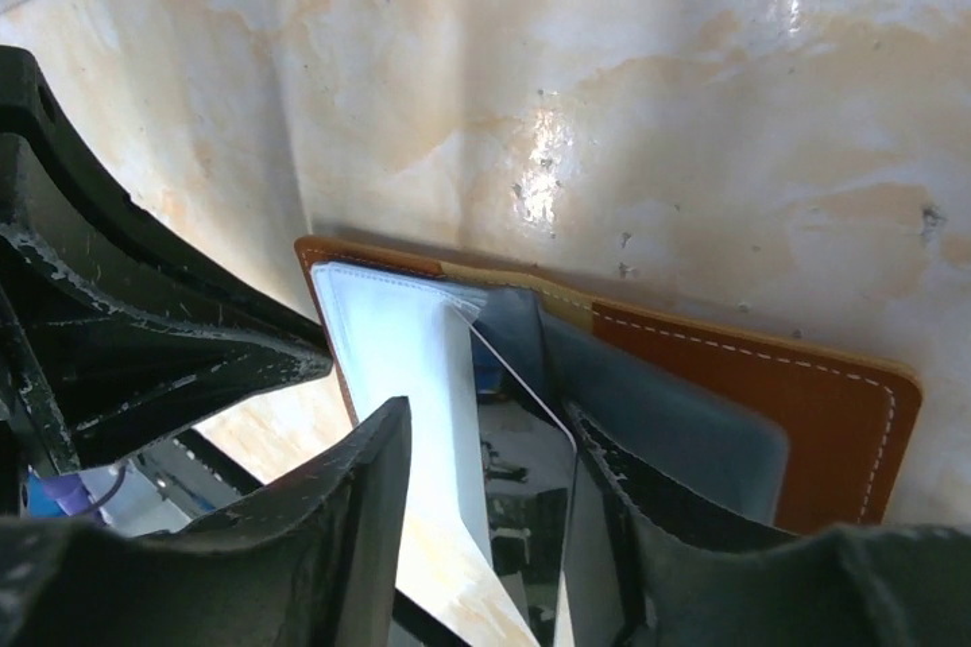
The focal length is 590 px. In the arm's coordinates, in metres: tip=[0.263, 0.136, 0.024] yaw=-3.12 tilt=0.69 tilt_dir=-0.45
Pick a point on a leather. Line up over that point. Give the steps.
Leather: pixel (835, 396)
Going straight down, the gripper lands at: (483, 406)
Error right in the image ≈ 0.072 m
Error up in the image ≈ 0.032 m
Image right, in the arm's axes = (cos(yaw), sin(yaw)) = (cos(-3.12), sin(-3.12)) = (-1.000, -0.022)
Image up, in the arm's axes = (-sin(yaw), cos(yaw)) = (0.022, -1.000)
Move = error right · image right + error up · image up = 0.072 · (-1.000, -0.022) + 0.032 · (0.022, -1.000) = (-0.071, -0.034) m
Target = tip + move = (0.263, 0.136) + (-0.071, -0.034) = (0.192, 0.102) m
Distance to move = √((-0.071)² + (-0.034)²) = 0.079 m
Lined up to begin with (within 0.02 m)? 0.079 ≥ 0.02, so no
